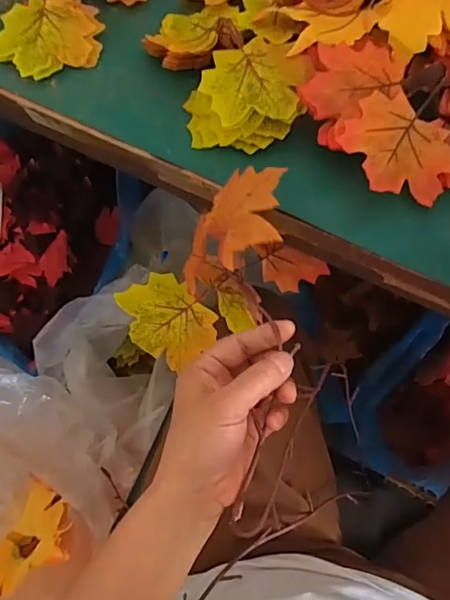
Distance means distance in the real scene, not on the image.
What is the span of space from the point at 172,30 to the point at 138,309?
0.860 ft

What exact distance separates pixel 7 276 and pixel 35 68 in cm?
53.8

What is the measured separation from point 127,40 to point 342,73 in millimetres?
210

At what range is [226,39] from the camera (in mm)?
412

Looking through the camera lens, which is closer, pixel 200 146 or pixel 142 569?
pixel 142 569

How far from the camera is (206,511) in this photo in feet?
1.005

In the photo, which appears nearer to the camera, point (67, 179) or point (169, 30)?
point (169, 30)

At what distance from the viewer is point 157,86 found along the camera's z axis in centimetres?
44.0

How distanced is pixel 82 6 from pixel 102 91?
9.2cm

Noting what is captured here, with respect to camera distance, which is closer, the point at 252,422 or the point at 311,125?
the point at 252,422

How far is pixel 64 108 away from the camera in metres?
0.439

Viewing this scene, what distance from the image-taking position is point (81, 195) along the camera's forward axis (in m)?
0.946

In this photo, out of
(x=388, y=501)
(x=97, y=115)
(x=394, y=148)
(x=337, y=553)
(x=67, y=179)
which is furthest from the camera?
(x=67, y=179)

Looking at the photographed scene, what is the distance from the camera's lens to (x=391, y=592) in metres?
0.397

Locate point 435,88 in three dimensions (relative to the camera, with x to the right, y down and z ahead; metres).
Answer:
(0.160, -0.160, 0.371)

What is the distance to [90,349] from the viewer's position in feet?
2.320

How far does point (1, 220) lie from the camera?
35.89 inches

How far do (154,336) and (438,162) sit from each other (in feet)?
0.890

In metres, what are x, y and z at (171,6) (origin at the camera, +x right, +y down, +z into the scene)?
(-0.052, -0.285, 0.479)

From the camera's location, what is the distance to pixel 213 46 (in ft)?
1.371

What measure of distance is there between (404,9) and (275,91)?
0.407 ft

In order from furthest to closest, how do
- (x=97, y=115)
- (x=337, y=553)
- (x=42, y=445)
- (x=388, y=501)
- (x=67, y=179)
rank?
(x=67, y=179), (x=42, y=445), (x=388, y=501), (x=337, y=553), (x=97, y=115)

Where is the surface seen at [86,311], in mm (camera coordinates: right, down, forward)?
(-191, 17, 682)
